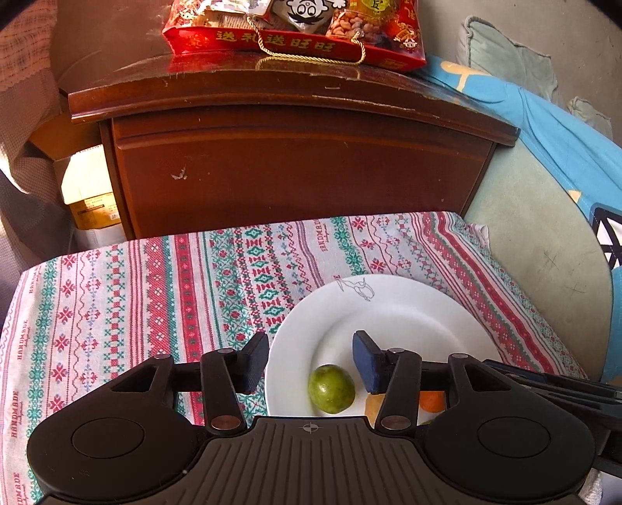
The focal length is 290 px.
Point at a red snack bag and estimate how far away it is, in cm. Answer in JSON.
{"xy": [295, 30], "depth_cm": 31.3}
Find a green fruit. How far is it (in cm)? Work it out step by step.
Position in the image: (332, 388)
Edge pixels: (307, 389), (355, 389)
Span in the image = 355 − 307 = 48 px
Real span ≈ 3.1 cm
Distance = focal length × real span ÷ span in the image = 290 × 3.1 ÷ 48 = 18.7 cm
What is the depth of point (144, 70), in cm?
18.8
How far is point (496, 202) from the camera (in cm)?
34.2
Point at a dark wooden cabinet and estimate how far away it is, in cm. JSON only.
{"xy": [292, 155], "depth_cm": 25.6}
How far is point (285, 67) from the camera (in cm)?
20.5
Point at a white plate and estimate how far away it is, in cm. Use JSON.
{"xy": [388, 310], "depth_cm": 24.7}
